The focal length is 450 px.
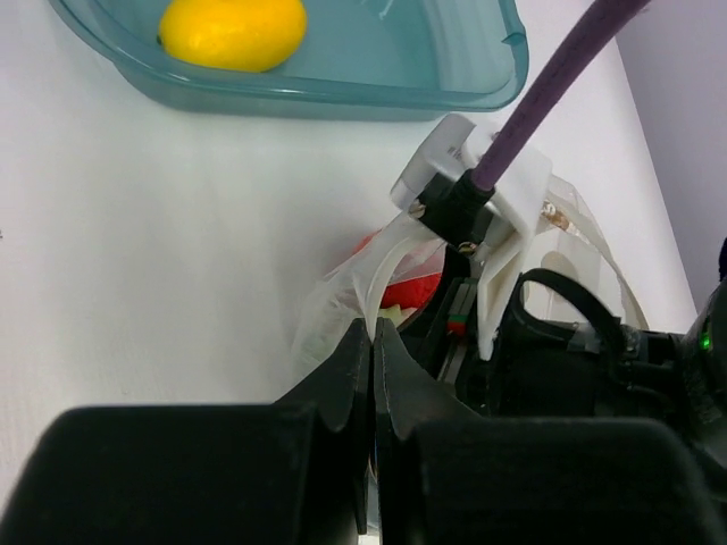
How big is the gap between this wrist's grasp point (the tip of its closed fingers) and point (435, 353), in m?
0.024

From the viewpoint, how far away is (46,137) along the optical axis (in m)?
0.276

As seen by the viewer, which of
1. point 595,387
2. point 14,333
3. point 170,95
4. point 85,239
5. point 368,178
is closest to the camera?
point 595,387

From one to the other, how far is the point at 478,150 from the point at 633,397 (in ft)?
0.322

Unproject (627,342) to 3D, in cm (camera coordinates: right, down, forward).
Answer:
(9.2, 2.5, 15.7)

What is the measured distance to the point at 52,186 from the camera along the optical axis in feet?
0.894

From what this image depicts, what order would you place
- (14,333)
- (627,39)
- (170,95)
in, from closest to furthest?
1. (14,333)
2. (170,95)
3. (627,39)

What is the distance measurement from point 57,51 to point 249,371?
0.811 feet

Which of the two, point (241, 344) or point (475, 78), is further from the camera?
point (475, 78)

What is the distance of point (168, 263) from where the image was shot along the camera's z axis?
0.297 meters

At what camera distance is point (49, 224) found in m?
0.268

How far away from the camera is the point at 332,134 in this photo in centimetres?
38.0

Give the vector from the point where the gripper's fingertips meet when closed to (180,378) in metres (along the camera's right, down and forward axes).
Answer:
(-0.124, 0.049, 0.138)

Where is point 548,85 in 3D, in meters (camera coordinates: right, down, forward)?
(0.039, -0.041, 0.096)

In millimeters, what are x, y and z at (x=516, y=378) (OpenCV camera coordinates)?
(55, 39, 165)

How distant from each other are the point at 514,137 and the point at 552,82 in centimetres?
1.8

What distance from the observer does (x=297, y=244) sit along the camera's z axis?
1.129 ft

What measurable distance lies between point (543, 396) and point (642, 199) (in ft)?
1.841

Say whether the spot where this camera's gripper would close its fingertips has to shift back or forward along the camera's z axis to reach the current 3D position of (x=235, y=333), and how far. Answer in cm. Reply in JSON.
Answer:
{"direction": "forward", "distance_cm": 16.0}

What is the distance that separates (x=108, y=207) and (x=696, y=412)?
31.8cm

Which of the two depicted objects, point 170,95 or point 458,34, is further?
point 458,34

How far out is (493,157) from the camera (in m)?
0.119

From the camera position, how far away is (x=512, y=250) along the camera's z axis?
0.449 ft

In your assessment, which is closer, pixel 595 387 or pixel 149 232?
pixel 595 387

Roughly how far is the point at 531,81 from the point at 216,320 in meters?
0.460

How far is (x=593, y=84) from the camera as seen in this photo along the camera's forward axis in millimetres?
597

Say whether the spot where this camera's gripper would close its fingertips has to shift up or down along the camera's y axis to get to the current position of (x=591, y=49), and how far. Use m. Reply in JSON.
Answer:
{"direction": "up", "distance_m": 0.063}
